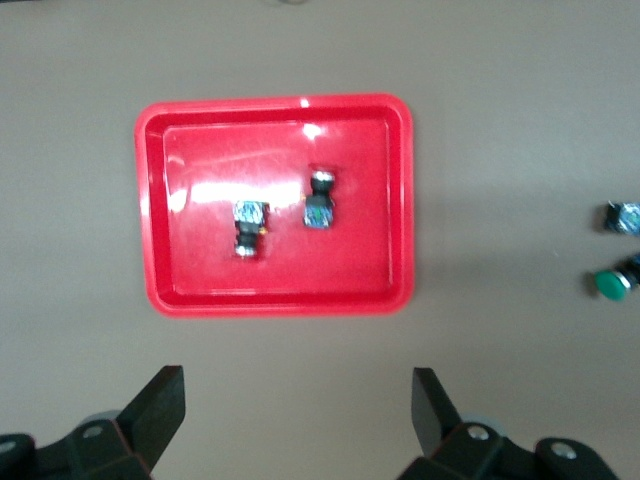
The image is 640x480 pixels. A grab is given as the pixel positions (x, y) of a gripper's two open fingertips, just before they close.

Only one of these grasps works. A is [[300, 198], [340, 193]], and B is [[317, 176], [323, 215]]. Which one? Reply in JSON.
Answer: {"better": "A", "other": "too_narrow"}

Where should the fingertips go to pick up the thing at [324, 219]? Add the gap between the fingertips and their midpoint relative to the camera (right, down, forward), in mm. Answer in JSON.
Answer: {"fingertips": [[299, 197], [342, 201]], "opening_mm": 54, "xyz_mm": [-3, -56, 487]}

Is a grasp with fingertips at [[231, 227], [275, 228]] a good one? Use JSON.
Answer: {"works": true}

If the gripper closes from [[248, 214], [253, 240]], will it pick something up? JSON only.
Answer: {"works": false, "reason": "too_narrow"}

